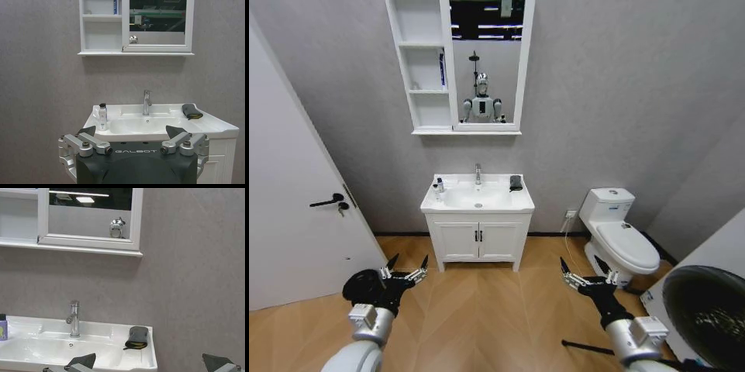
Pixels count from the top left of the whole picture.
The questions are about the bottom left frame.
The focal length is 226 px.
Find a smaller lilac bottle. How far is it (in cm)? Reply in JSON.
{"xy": [2, 328], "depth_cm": 98.4}
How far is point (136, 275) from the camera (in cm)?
112.5
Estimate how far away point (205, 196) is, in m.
1.050
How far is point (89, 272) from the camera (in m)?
1.130
